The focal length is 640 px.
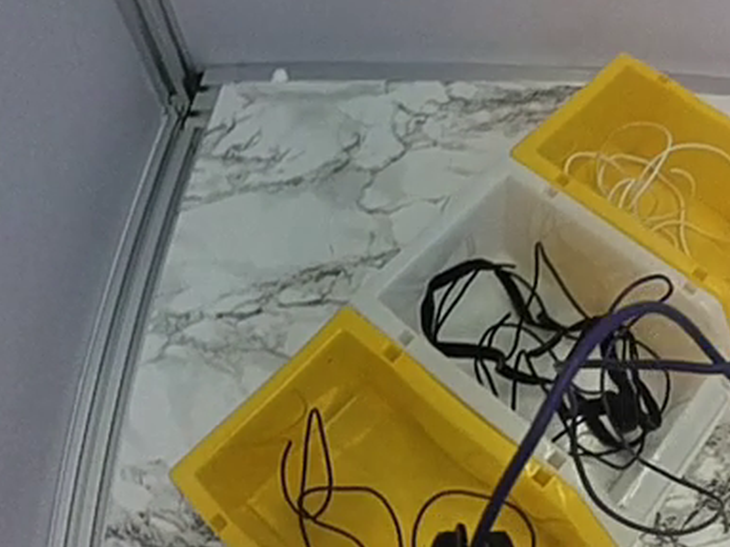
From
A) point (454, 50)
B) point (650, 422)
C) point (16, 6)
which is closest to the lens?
point (650, 422)

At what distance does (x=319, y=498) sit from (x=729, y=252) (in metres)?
0.300

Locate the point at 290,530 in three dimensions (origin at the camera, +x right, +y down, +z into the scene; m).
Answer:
(-0.043, 0.139, 0.332)

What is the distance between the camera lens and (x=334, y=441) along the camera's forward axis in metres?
0.345

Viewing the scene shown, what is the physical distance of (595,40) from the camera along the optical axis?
460mm

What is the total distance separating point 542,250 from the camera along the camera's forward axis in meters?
0.354

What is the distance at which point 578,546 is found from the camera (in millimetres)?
274

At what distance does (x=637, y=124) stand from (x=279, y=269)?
25.1 cm

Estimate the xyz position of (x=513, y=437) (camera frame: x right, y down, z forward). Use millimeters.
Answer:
(64, 73, 271)

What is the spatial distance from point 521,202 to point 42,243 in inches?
12.22

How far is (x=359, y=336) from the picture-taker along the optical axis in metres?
0.304

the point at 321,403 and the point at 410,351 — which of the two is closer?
the point at 410,351

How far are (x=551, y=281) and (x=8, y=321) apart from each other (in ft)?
1.100

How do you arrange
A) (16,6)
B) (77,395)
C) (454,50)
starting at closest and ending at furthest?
(16,6) < (77,395) < (454,50)

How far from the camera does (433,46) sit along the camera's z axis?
0.494 metres

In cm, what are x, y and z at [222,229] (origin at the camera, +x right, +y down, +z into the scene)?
(-10.0, -2.9, 44.1)

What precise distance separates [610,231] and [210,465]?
0.751 ft

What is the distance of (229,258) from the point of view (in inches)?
16.87

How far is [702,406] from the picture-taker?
11.64 inches

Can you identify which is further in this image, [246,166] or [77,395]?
[246,166]

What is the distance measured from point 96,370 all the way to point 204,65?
0.285 meters

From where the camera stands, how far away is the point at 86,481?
14.55 inches
